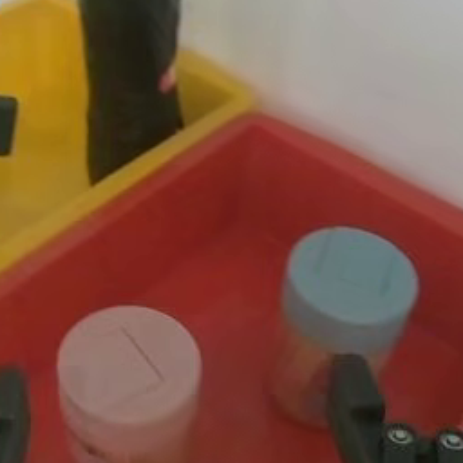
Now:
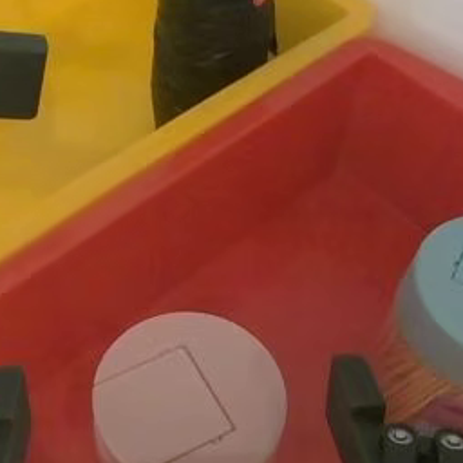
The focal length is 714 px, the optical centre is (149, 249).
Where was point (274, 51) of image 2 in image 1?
[180, 126]
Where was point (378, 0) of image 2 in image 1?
[258, 85]
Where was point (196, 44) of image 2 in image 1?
[119, 122]
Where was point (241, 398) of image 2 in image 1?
[168, 360]
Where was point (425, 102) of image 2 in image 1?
[297, 157]
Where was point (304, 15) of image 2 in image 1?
[202, 100]
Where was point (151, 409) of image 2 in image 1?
[102, 372]
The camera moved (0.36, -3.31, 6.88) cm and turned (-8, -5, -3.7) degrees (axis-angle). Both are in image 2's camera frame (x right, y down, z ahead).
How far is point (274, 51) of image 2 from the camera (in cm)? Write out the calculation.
In image 1: (180, 126)
Lens distortion: small
Corrected for the turn = (180, 126) rotated by (8, 5, 3.7) degrees = (257, 23)
Shift in y = 23 − 51 = -28 px
Pixels from centre = 23 − 249 = -226 px
Depth = (focal length × move down − pixels from centre × move ahead) / shift = (714 × (-3.31) − (-226) × 6.88) / (-28) = (-2363.34 − (-1554.88)) / (-28) = -808.46 / (-28) = 28.9 cm
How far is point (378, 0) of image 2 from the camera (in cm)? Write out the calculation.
In image 1: (258, 85)
Lens distortion: small
Corrected for the turn = (258, 85) rotated by (8, 5, 3.7) degrees = (343, -18)
Shift in x = 343 − 378 = -35 px
Pixels from centre = 343 − 149 = 194 px
Depth = (focal length × move right − pixels from centre × move ahead) / shift = (714 × 0.36 − 194 × 6.88) / (-35) = (257.04 − 1334.72) / (-35) = -1077.68 / (-35) = 30.8 cm
